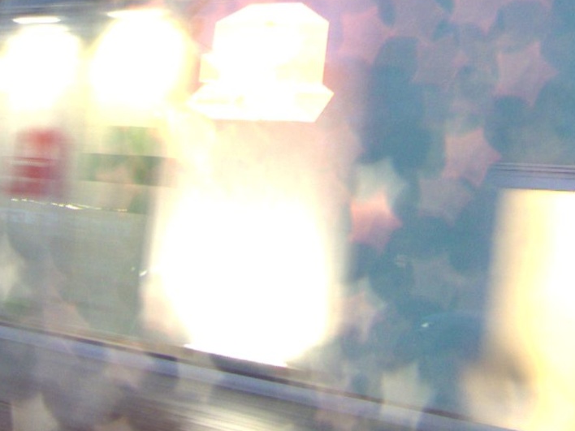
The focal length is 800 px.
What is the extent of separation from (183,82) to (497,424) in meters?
4.64

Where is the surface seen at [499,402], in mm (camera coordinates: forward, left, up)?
(7492, -1832, -1598)

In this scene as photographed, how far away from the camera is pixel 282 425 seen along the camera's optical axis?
7.38 metres

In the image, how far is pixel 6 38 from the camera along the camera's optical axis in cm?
538

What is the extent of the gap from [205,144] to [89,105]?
412 centimetres

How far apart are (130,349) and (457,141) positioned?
4.05 metres

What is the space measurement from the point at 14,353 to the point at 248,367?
2695mm

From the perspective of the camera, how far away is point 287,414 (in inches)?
303

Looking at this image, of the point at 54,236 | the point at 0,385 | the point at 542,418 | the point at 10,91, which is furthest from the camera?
the point at 54,236

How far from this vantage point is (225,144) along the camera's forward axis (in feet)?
29.3

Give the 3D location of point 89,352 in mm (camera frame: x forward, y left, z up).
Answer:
(9055, 2294, -1533)

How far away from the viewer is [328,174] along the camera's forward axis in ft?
27.3

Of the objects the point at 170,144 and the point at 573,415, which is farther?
the point at 170,144

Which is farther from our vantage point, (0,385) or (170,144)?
(170,144)

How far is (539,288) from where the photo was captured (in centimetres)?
747

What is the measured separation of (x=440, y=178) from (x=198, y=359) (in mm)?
3034

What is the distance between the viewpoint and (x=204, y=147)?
8997 mm

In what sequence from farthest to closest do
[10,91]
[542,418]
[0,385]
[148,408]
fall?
[148,408] > [542,418] > [0,385] > [10,91]

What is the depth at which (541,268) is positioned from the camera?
7.49 m

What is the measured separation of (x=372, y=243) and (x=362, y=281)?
357 millimetres

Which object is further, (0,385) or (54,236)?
(54,236)

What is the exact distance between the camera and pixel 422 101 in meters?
7.98

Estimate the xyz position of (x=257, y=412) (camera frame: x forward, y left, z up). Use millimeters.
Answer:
(7350, 285, -1743)
